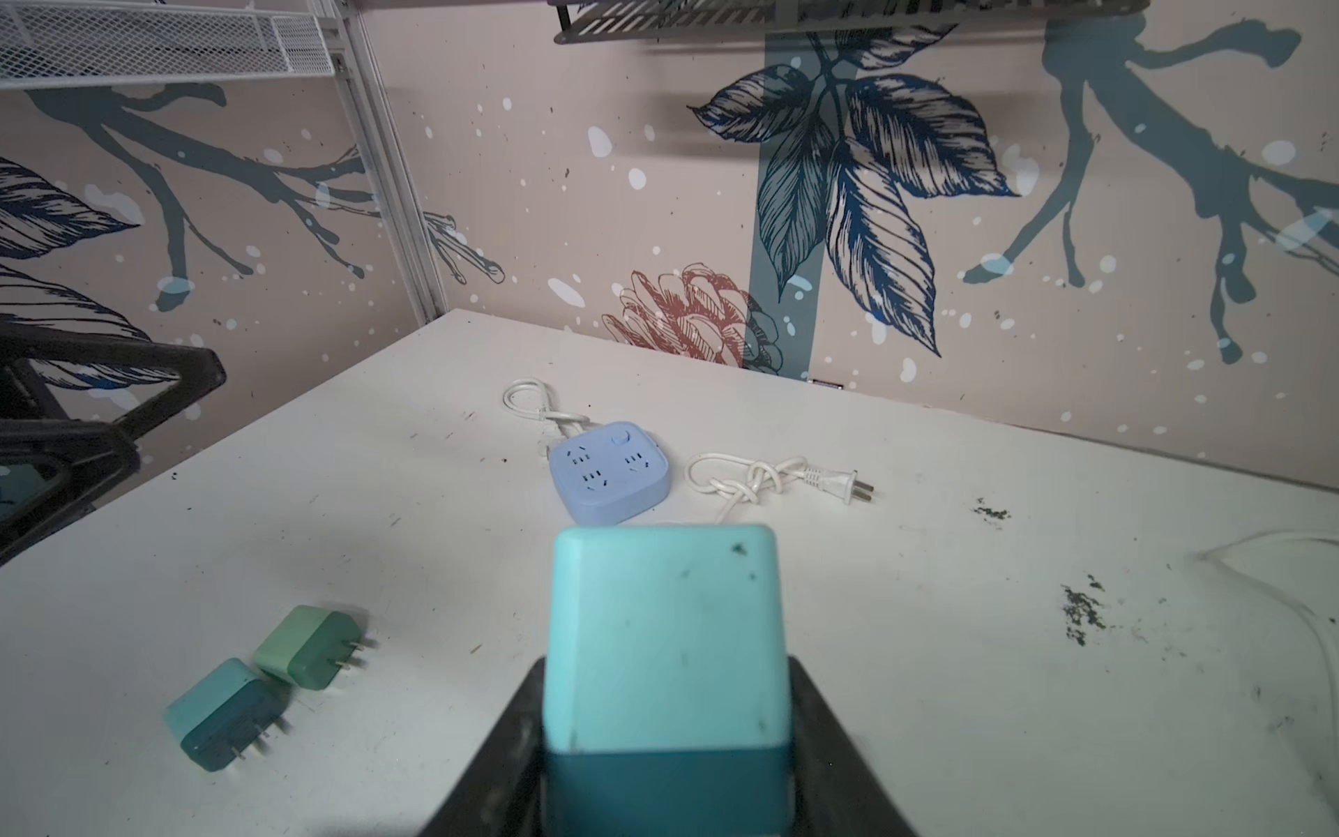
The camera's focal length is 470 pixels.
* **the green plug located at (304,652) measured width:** 2.0 inches
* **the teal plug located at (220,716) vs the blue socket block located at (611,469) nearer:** The teal plug
